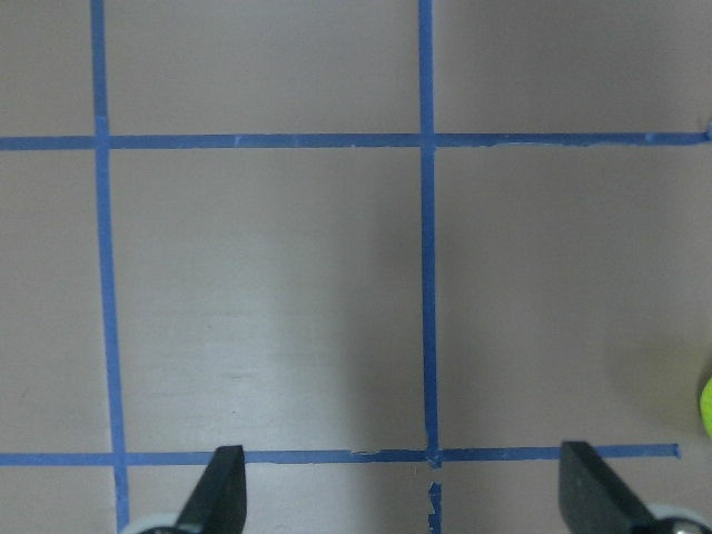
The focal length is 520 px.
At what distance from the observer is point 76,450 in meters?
0.395

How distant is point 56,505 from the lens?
0.397 metres

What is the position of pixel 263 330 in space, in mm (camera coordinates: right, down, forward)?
(-73, 47, 392)

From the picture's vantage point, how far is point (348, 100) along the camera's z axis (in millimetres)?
384

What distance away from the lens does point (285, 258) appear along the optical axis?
38.9cm

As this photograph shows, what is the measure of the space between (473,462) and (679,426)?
0.162 m

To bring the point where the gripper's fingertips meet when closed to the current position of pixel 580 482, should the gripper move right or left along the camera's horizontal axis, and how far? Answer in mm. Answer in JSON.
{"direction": "right", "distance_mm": 44}

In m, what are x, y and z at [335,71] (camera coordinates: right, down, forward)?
(-0.017, -0.146, 0.382)

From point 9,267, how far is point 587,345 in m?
0.442

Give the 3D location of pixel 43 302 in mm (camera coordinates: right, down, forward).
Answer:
(-238, 25, 389)

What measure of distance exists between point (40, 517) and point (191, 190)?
0.918ft

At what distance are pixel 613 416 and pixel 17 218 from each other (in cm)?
47.7

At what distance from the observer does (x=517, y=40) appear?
38.3cm

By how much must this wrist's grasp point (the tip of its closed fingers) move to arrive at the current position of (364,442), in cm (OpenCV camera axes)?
(-0.8, 7.6, 23.7)

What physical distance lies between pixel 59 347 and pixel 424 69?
1.133ft

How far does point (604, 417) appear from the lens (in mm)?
398

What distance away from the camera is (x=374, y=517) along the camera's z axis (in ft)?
1.313

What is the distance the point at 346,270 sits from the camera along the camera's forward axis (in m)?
0.390

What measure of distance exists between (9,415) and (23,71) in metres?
0.259

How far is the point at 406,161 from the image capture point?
38.7cm

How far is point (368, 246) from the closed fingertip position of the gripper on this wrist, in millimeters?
241

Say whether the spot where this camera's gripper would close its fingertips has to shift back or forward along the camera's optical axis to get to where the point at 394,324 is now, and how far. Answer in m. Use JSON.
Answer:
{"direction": "forward", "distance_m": 0.232}
